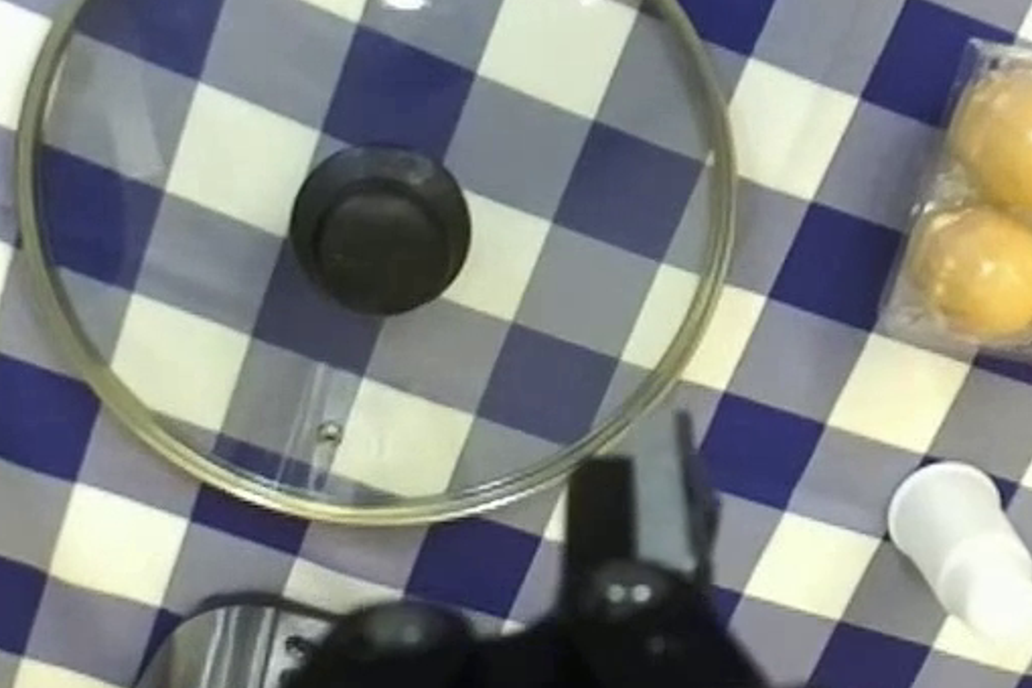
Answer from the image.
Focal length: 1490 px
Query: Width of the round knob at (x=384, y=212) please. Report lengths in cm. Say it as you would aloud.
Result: six centimetres
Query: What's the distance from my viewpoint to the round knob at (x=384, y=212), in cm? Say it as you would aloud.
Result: forty-eight centimetres
